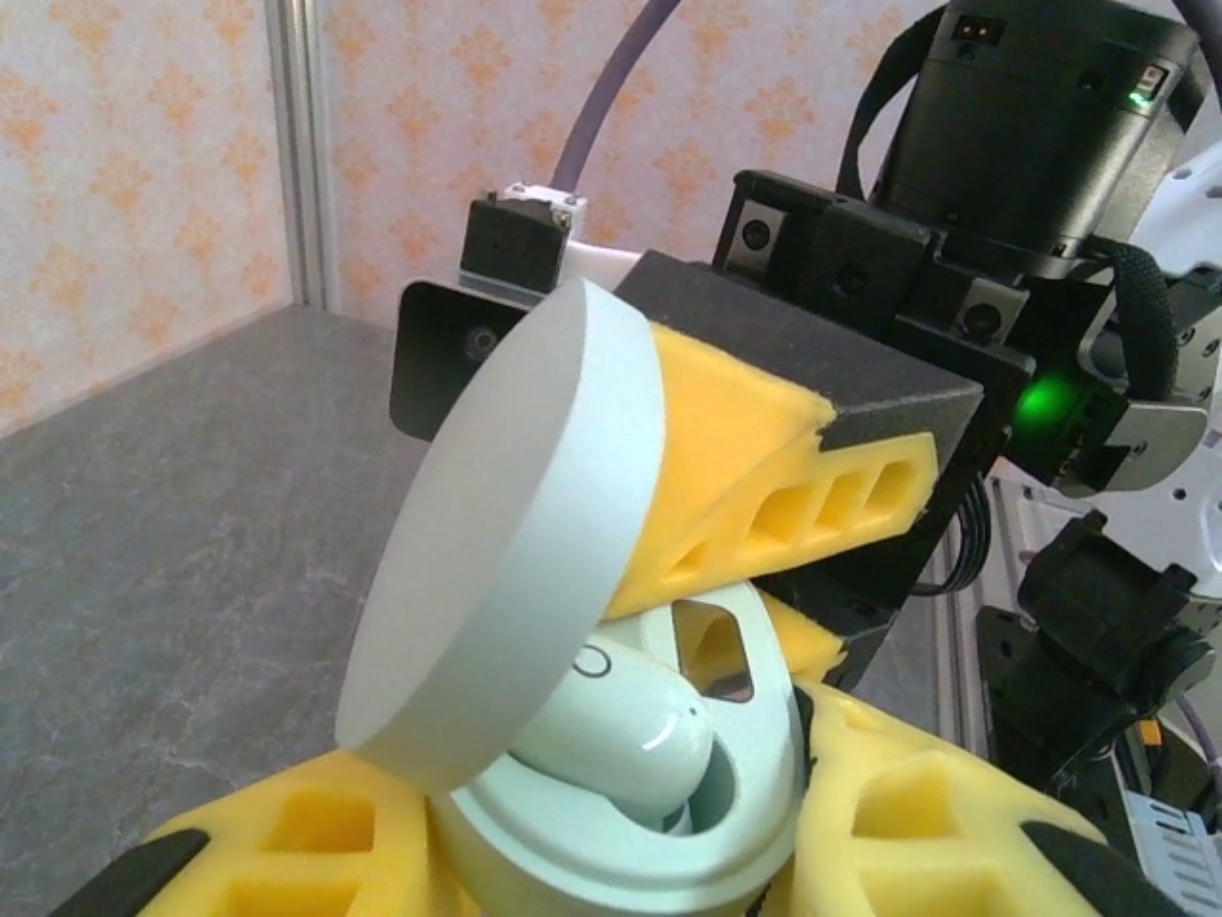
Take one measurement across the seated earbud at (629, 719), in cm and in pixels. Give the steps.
Real size ≈ 1.3 cm
Edges: (592, 792), (659, 661)
Size in pixels = √((659 - 592)² + (792 - 661)²) = 147 px
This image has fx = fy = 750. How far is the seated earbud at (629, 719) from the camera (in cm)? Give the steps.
Depth = focal length · real size / size in pixels = 750 · 1.3 / 147 = 6.6 cm
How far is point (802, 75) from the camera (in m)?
0.62
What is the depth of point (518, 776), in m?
0.06
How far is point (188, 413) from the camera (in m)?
0.64
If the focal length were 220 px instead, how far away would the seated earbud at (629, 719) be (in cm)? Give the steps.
Depth = focal length · real size / size in pixels = 220 · 1.3 / 147 = 1.9 cm
